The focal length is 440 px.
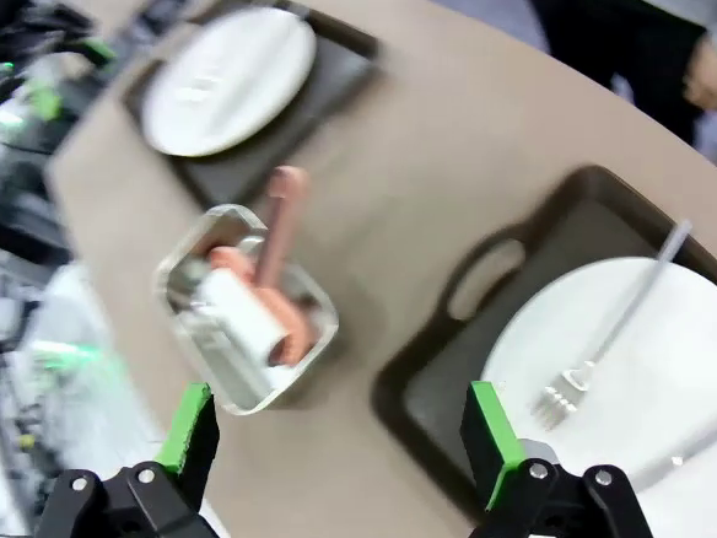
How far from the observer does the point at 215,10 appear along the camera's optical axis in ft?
2.173

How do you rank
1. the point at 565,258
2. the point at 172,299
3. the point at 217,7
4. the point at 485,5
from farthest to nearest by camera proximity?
the point at 485,5
the point at 217,7
the point at 172,299
the point at 565,258

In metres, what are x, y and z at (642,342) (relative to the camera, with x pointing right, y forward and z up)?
(0.219, 0.291, -0.055)

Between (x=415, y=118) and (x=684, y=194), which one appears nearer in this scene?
(x=684, y=194)

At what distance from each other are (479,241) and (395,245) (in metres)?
0.077

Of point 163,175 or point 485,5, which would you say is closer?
point 163,175

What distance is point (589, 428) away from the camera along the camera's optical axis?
28.8 cm

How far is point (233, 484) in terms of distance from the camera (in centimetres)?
38.5

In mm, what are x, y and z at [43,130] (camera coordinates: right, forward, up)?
(-1239, 1393, 556)

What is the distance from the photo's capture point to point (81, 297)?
0.712m

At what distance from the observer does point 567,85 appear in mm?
404

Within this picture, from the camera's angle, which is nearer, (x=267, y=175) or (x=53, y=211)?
(x=267, y=175)

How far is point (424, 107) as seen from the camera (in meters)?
0.449

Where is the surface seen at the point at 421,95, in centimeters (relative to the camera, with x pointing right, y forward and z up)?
(6.9, 45.6, 18.8)

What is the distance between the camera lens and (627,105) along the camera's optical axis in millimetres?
376

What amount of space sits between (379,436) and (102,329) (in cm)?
58.5

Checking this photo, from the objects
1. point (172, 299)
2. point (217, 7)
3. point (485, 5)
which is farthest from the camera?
point (485, 5)

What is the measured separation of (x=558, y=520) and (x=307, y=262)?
36.6 cm

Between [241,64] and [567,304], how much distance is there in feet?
1.724

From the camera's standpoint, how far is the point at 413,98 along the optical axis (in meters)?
0.457

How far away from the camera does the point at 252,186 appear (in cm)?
49.1

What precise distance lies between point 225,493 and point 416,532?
19.0cm

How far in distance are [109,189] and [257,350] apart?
0.411 m
